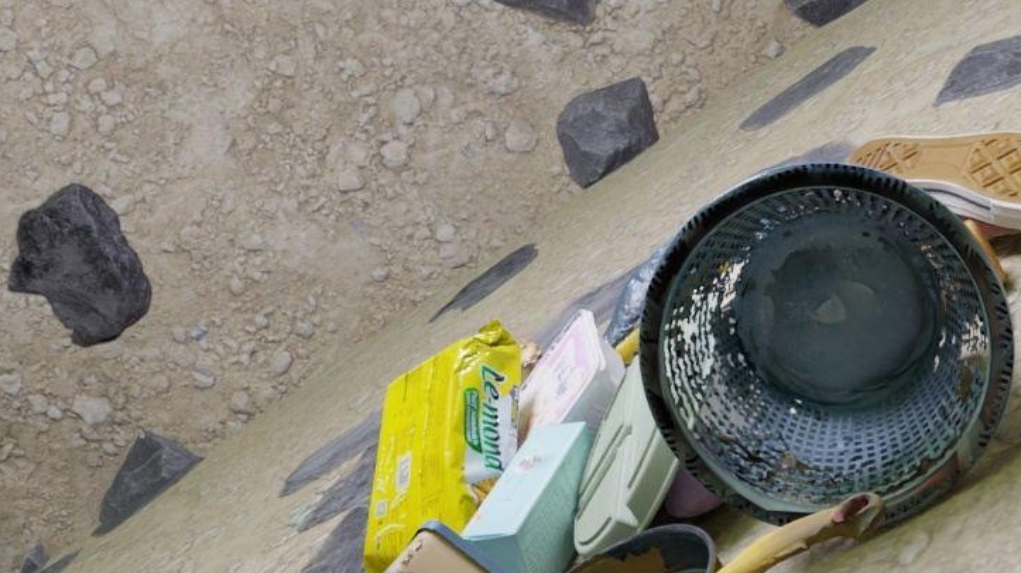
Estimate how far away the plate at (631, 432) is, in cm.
100.2
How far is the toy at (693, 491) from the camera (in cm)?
99.4
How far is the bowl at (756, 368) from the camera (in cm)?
102.8
